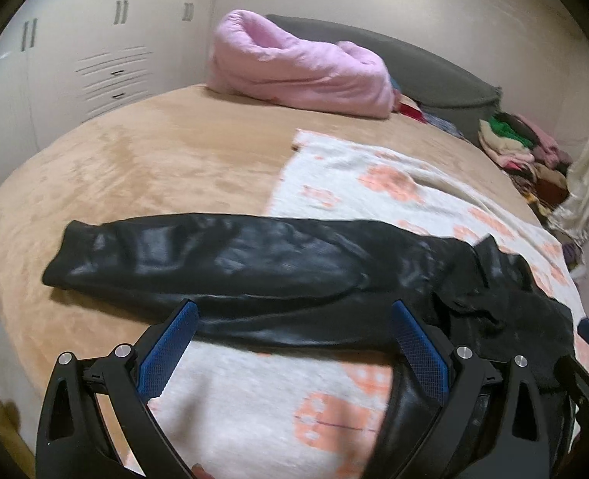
[request] How much farther from the camera is point (158, 80) than the bed near (147, 154)? Roughly is fine.
[reply] 1110 mm
[request] please estimate depth for the point near (224, 261)
Roughly is fine.
[reply] 217 mm
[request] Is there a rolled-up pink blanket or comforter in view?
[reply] Yes, a bundled pink one lies toward the back of the bed.
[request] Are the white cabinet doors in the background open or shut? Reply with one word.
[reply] Shut
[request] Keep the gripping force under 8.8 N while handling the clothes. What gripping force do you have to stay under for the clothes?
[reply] I have to stay under 8.8 N.
[request] Distance of the point near (224, 261) relative to the bed near (147, 154)? Roughly is fine.
[reply] 356 mm
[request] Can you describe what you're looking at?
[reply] Black clothing is spread out on a bed with a tan cover and a white and orange patterned cloth, with a pink bundle and a pile of folded fabrics behind it and my black gripper parts in front.
